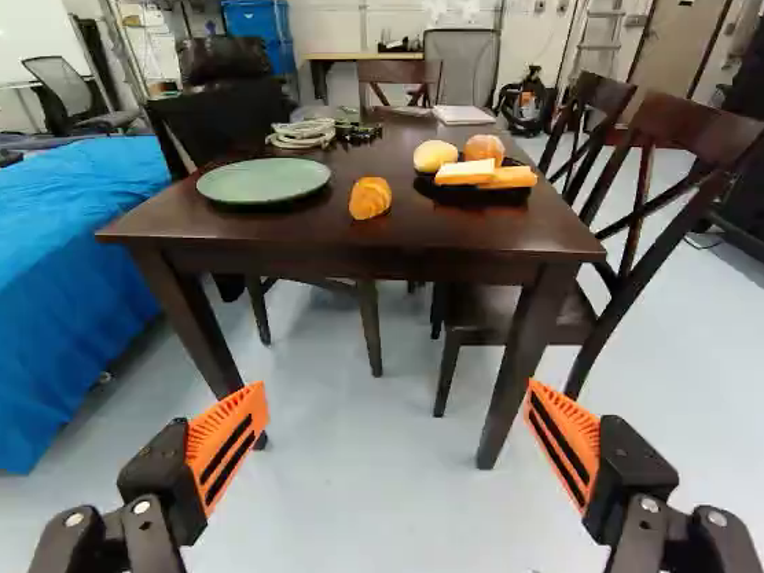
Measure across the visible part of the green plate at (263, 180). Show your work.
Physical span ≈ 25.2 cm
Opposite edges: (197, 187), (329, 175)
Apparent span = sqrt((329 - 197)^2 + (187 - 175)^2) = 133 px
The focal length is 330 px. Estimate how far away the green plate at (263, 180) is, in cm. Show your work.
Depth = focal length * physical span / apparent span = 330 * 25.2 / 133 = 62.5 cm
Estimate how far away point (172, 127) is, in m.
0.713
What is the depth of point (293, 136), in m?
0.893
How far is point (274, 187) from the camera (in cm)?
64.9
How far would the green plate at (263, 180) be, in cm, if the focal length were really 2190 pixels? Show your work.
Depth = focal length * physical span / apparent span = 2190 * 25.2 / 133 = 414.9 cm
